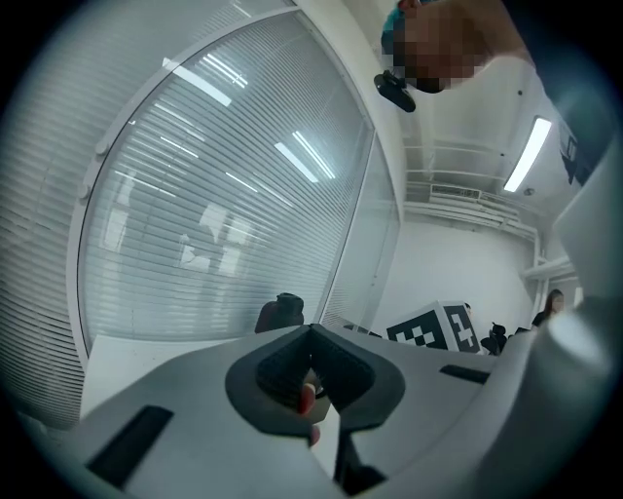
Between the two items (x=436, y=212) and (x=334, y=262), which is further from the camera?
(x=436, y=212)

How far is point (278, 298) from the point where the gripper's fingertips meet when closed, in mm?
380

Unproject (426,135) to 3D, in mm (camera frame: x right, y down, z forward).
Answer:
(1693, -1679, 1513)

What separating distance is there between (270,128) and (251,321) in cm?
72.4

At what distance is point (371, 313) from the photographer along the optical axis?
6.640ft

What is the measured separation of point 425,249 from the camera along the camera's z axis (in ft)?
7.512

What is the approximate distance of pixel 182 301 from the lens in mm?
329

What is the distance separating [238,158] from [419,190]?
10.721 ft

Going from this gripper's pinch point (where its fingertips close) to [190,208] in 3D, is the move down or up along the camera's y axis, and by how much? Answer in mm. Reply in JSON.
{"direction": "up", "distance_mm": 162}

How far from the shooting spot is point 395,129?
1480 mm

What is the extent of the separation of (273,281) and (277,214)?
0.866 ft

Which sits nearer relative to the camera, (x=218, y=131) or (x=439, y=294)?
(x=218, y=131)

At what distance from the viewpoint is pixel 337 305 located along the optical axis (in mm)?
1050

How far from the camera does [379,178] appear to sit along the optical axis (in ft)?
4.142

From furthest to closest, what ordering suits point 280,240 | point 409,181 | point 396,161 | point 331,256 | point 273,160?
point 409,181
point 396,161
point 331,256
point 280,240
point 273,160

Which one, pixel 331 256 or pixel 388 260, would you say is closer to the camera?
pixel 331 256

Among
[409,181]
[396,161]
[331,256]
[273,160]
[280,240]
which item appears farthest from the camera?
[409,181]

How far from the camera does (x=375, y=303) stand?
207.2 cm

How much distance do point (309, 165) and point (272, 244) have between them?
381 millimetres

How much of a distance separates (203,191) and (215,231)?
0.117 metres

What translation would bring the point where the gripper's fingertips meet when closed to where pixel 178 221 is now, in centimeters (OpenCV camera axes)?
(-35.1, -12.5, 18.8)

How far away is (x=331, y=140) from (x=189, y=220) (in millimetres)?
742

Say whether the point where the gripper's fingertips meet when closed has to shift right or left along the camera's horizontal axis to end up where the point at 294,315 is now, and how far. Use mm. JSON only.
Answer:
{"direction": "left", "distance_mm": 66}

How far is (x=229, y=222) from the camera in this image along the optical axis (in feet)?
1.335

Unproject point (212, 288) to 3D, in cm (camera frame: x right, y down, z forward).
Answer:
(-30.8, 12.3, 39.8)

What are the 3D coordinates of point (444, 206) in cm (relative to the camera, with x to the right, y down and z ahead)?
(225.4, -74.0, 195.6)

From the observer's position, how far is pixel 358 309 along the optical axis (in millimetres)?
1482
